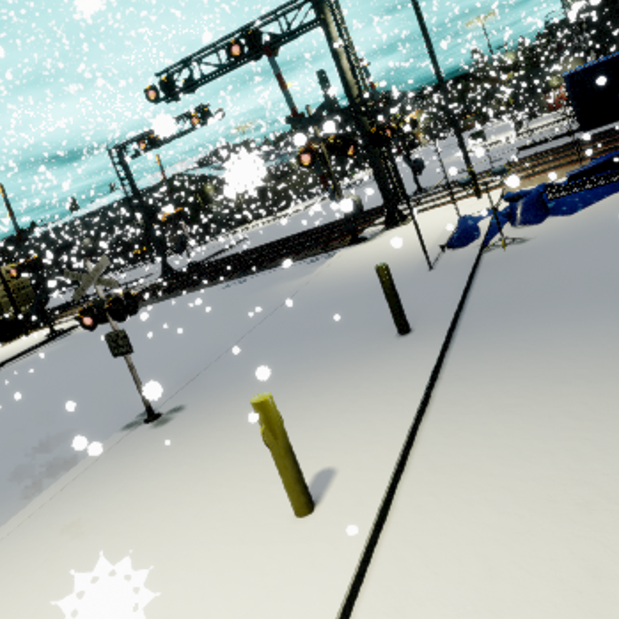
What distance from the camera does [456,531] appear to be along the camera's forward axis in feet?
15.5

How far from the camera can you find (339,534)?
16.2 ft

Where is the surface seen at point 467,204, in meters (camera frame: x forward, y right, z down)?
(19.46, 5.40, -3.67)

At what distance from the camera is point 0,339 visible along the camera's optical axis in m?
33.0

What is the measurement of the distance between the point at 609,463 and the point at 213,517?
12.0 ft

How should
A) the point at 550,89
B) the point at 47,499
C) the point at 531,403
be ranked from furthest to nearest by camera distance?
the point at 550,89, the point at 47,499, the point at 531,403

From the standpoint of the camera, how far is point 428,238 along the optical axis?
52.9 ft

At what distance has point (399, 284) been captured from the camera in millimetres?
12258

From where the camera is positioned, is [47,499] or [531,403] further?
[47,499]

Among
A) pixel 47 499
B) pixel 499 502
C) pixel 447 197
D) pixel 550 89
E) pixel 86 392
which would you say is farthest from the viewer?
pixel 550 89

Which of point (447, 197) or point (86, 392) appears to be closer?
point (86, 392)

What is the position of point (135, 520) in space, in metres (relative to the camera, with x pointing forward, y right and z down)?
(6.45, -1.93, 2.29)

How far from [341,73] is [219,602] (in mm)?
18207

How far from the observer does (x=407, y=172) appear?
52926 millimetres

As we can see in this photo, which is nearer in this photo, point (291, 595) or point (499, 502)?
point (291, 595)

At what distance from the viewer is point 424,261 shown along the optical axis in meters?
13.5

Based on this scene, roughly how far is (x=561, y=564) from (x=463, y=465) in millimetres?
1500

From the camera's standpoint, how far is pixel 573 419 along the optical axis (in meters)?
5.59

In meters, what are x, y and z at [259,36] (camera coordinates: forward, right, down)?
(19.27, -1.78, -9.77)

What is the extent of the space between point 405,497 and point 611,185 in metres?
12.6

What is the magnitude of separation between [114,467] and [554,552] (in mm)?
5994

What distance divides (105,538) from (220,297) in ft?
50.4

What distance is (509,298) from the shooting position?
9.41 metres
